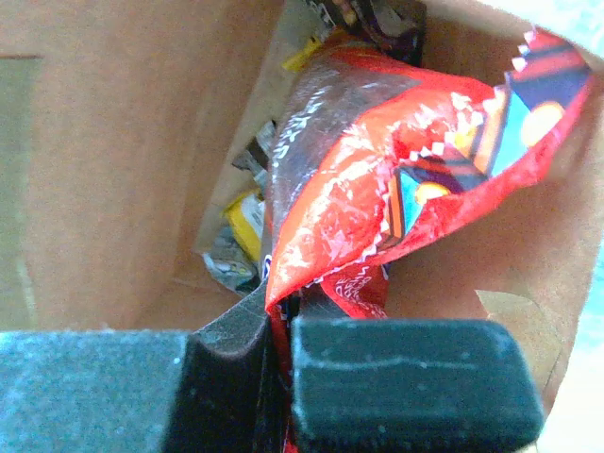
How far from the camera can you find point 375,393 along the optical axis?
0.03 metres

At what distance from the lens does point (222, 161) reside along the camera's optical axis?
1.096 ft

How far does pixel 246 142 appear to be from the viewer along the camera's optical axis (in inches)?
13.02

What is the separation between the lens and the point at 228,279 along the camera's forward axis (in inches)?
14.04

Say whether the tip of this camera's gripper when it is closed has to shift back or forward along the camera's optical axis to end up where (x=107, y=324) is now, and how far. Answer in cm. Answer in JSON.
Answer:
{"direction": "forward", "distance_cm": 13.1}

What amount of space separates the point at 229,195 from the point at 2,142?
0.696 ft

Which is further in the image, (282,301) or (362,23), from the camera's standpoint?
(362,23)

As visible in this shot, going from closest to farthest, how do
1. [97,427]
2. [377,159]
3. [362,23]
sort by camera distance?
1. [97,427]
2. [377,159]
3. [362,23]

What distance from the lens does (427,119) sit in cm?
8.4

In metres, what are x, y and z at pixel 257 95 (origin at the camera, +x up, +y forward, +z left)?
(0.109, 0.315, 0.044)

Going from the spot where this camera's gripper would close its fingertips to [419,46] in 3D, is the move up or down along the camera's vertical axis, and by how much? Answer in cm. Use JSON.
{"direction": "up", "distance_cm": 14.9}

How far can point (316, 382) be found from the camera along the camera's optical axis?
0.101 ft

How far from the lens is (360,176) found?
0.09m

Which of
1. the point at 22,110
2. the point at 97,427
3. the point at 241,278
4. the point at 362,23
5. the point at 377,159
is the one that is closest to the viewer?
the point at 97,427

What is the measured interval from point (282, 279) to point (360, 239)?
0.02 metres

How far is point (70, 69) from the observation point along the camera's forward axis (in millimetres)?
156

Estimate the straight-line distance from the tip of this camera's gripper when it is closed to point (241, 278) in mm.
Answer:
219

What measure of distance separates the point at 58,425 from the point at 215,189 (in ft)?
1.08

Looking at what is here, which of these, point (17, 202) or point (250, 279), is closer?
point (17, 202)

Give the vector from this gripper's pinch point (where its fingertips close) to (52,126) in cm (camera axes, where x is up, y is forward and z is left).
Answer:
(6.0, 1.4, 11.1)

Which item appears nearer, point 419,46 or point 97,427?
point 97,427

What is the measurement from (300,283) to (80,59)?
0.14m

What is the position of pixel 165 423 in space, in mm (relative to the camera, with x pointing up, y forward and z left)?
(-16, 29, 11)

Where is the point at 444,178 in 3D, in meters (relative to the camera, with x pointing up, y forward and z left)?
(0.010, 0.086, -0.032)

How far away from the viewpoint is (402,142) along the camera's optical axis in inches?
3.40
